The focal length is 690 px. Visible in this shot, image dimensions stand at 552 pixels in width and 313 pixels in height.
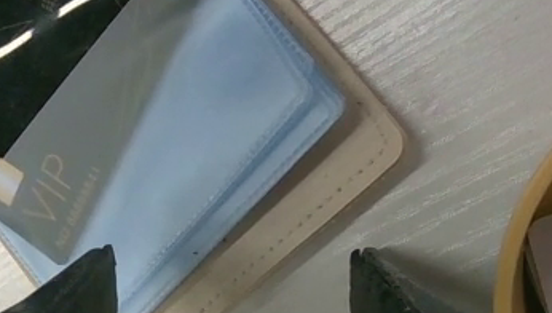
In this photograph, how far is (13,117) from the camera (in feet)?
0.573

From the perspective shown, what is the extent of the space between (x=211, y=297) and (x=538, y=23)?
9.3 cm

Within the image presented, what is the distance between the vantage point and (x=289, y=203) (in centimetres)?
15.6

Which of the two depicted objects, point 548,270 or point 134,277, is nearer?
point 548,270

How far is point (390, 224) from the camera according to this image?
0.151 meters

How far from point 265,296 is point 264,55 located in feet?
0.186

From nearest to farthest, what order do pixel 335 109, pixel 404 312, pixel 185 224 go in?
pixel 404 312
pixel 335 109
pixel 185 224

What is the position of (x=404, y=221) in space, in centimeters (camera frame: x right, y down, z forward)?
(2.8, 1.4, 15.0)

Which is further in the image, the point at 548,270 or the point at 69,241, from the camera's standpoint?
the point at 69,241

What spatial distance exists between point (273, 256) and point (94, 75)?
2.41 inches

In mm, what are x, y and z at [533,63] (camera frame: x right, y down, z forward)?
(51, -18, 139)

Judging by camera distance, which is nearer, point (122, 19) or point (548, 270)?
point (548, 270)

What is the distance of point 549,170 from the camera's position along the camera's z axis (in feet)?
0.330

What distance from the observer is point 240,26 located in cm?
15.3

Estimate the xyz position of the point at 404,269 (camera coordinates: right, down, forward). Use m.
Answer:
(0.028, 0.025, 0.151)

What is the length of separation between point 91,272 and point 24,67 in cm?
7.1

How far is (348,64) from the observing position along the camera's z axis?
0.499 ft

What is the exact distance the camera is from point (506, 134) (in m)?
0.142

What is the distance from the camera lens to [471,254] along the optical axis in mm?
146

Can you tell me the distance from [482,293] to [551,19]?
0.186 feet

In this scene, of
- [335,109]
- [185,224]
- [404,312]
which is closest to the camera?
[404,312]

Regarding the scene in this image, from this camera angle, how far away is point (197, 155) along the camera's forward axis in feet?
0.521

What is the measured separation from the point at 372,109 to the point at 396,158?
0.038 ft
